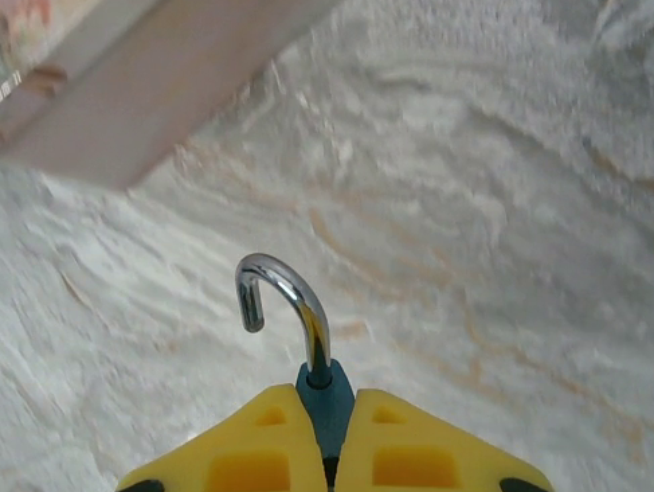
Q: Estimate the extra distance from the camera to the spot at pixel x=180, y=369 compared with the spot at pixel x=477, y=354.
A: Roughly 4.2 cm
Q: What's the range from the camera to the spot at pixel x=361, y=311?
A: Roughly 20.4 cm
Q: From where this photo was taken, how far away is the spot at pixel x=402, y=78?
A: Roughly 20.6 cm
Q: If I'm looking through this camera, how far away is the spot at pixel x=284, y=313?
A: Roughly 21.5 cm
